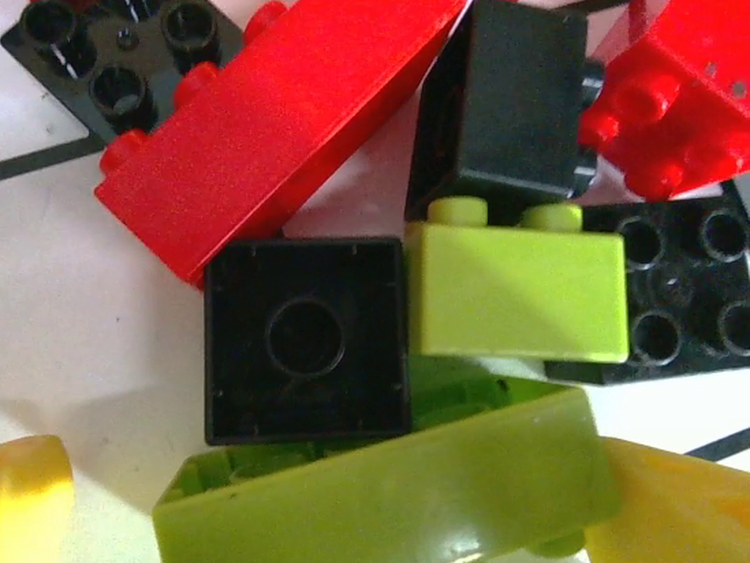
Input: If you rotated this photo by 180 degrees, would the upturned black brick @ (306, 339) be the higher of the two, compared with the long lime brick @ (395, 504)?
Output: no
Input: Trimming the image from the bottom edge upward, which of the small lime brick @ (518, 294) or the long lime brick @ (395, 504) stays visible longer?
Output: the small lime brick
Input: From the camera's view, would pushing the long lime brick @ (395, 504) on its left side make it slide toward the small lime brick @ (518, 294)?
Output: yes
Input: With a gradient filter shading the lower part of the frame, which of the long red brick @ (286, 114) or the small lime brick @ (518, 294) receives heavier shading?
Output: the small lime brick
